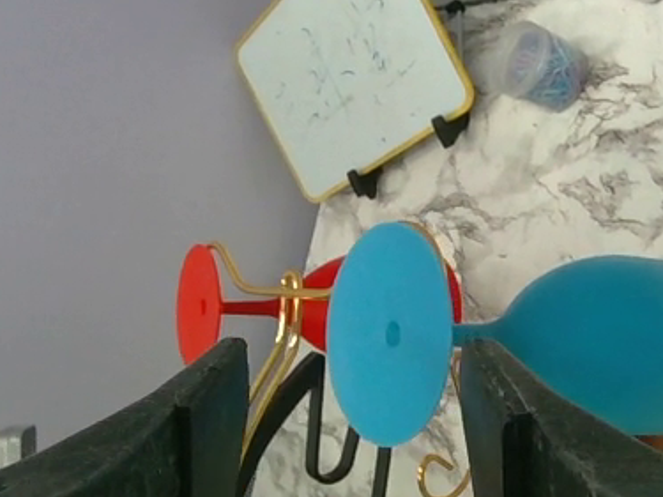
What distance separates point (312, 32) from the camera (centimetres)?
Approximately 73.8 centimetres.
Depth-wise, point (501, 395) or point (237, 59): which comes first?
Point (501, 395).
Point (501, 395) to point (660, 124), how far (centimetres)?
Approximately 43.4 centimetres.
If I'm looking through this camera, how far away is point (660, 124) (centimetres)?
Approximately 47.2 centimetres.
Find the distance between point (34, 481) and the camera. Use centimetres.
Approximately 7.6 centimetres.
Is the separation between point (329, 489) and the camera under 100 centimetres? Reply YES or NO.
YES.
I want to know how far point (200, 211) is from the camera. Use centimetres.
Approximately 87.3 centimetres.
